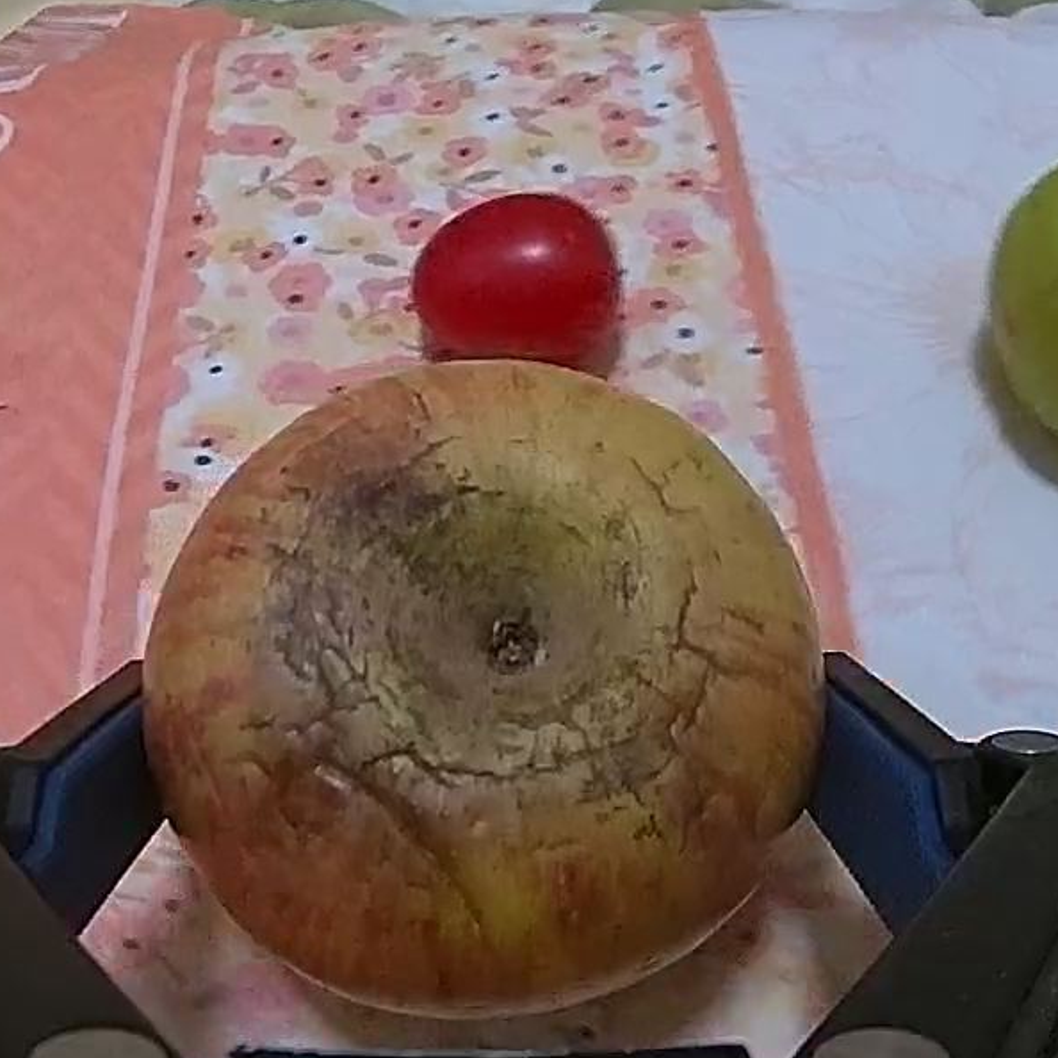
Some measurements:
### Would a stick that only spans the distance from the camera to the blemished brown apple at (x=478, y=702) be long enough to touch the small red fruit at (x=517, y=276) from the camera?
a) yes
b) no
b

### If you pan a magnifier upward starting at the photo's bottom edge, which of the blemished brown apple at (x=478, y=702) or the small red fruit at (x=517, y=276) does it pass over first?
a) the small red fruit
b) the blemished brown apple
b

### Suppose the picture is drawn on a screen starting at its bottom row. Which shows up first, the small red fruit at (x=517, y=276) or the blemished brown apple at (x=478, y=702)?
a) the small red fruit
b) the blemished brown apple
b

